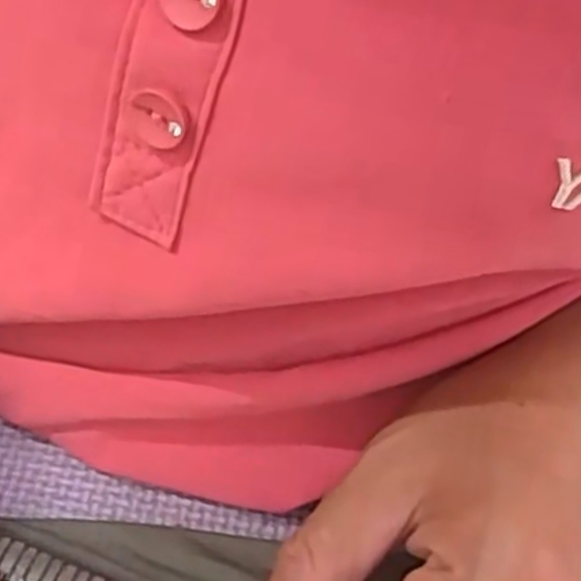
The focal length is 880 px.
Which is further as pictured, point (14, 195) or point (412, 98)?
point (14, 195)

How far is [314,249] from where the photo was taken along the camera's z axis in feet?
0.566

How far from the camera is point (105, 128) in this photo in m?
0.174

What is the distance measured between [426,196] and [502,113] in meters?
0.020

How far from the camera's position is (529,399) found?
8.36 inches

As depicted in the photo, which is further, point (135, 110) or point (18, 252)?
point (18, 252)

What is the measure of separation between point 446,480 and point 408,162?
8.3cm

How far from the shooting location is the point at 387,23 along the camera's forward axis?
144 millimetres

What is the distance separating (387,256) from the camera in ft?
0.553

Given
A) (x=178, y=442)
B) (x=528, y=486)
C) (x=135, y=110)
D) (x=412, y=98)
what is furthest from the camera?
(x=178, y=442)

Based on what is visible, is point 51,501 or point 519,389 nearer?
point 519,389

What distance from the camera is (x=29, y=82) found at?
178mm

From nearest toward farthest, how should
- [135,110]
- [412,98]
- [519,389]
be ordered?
1. [412,98]
2. [135,110]
3. [519,389]

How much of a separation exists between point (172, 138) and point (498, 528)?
0.337ft

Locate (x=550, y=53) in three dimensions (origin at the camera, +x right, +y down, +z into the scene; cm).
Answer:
(3.9, -3.5, 13.6)

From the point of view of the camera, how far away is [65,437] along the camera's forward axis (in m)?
0.249

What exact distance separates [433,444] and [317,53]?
0.104 m

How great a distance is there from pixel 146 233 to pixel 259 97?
44mm

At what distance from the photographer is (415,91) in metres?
0.147

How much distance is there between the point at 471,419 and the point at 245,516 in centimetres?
7.8

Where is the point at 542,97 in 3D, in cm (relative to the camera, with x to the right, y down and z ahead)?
(3.8, -3.0, 14.0)

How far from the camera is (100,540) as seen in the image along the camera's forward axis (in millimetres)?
238

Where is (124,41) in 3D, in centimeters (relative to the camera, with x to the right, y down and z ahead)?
(-3.1, -4.6, 16.1)
